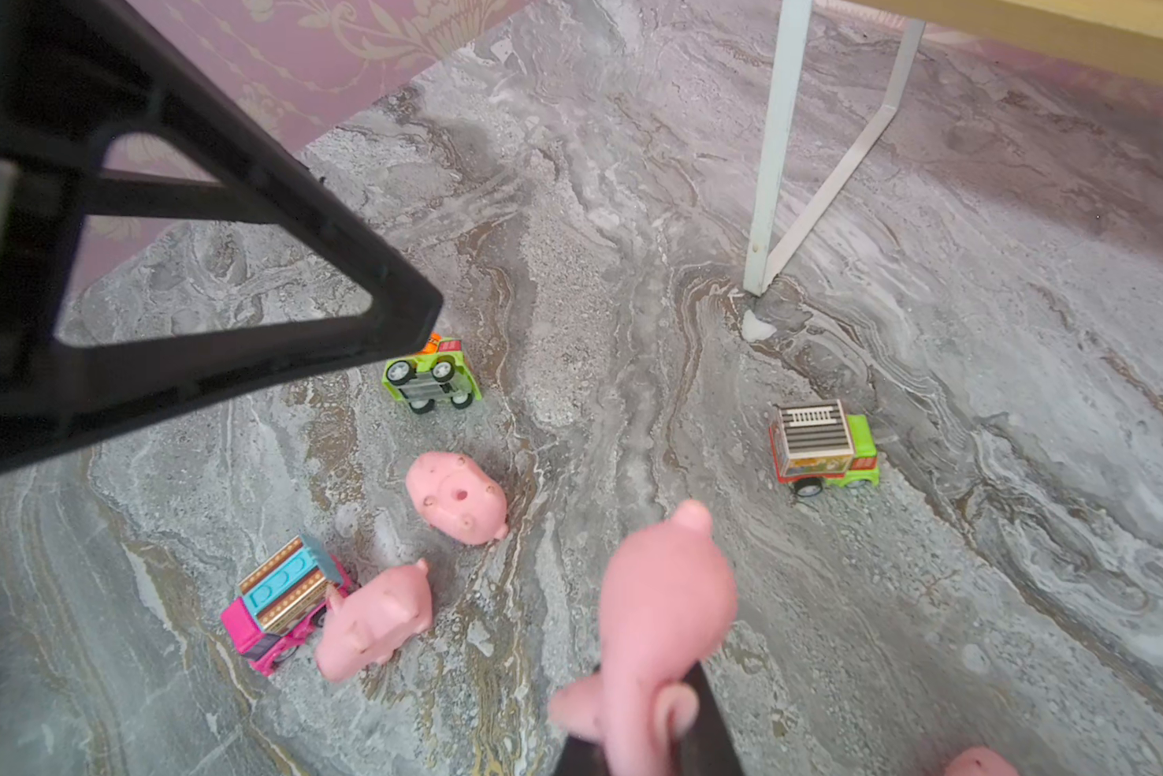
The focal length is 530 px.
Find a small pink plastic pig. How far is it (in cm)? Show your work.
Pixel: (384, 613)
Opposite edges: (363, 586), (385, 661)
Apparent size = √((385 − 363)² + (661 − 586)²) = 78 px
True size ≈ 3.2 cm
Depth = focal length × true size / apparent size = 530 × 3.2 / 78 = 21.7 cm
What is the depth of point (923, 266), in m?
0.323
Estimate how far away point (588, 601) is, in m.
0.240
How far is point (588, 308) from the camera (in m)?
0.323
